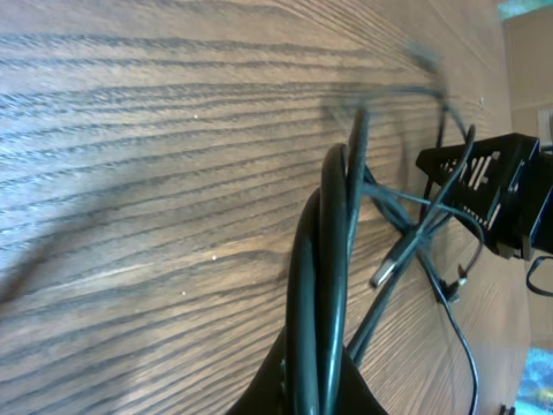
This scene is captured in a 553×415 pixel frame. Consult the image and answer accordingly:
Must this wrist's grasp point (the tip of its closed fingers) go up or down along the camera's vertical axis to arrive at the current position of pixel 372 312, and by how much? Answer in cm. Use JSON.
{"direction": "down", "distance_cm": 4.0}

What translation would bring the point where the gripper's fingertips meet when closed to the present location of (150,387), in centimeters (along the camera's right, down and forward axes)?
(-5.3, 2.9, 4.0)

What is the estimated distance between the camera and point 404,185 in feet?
1.038

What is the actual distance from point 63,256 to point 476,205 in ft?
0.837

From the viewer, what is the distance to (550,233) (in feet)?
0.871

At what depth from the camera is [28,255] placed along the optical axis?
0.111m

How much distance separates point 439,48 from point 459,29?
11.8cm

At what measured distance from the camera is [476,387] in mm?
442

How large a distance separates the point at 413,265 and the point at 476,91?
15.00 inches

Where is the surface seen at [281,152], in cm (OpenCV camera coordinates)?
(0.3, -2.9, 19.6)

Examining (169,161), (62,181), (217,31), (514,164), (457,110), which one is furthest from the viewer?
(457,110)

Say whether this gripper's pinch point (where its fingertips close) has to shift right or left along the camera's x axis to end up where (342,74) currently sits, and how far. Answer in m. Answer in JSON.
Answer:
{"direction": "right", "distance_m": 0.036}

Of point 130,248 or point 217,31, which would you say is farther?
point 217,31

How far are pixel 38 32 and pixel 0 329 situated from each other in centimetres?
8.4

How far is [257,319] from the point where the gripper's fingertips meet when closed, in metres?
0.085

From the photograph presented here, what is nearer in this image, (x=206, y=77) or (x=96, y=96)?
(x=96, y=96)

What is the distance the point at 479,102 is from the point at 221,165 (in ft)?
1.823

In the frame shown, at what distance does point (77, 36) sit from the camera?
0.125 metres

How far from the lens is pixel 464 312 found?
0.428 m

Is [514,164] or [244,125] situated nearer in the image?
[244,125]

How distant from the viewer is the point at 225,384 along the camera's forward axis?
0.521 feet

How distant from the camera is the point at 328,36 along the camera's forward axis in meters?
0.238

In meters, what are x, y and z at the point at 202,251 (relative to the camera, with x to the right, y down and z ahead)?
(-0.029, 0.018, 0.155)

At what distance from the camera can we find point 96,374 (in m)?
0.122

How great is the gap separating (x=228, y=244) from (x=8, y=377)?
0.083 meters

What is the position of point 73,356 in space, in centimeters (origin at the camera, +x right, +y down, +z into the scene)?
(-6.0, 4.5, 11.8)

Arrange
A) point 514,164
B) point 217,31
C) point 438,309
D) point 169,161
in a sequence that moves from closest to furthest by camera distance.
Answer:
point 169,161, point 217,31, point 514,164, point 438,309
